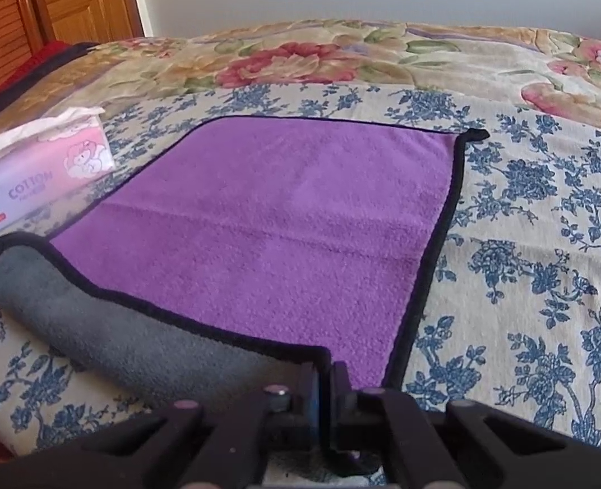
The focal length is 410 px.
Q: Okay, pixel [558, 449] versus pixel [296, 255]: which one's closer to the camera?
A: pixel [558, 449]
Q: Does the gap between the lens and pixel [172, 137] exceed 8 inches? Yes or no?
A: yes
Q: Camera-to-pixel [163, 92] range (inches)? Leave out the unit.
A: 24.7
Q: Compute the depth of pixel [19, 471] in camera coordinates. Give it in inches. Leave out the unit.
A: 2.0
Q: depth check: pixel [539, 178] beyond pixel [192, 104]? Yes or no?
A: no
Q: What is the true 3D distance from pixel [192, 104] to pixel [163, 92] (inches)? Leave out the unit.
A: 5.0
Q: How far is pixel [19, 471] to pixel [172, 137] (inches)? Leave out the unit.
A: 17.5
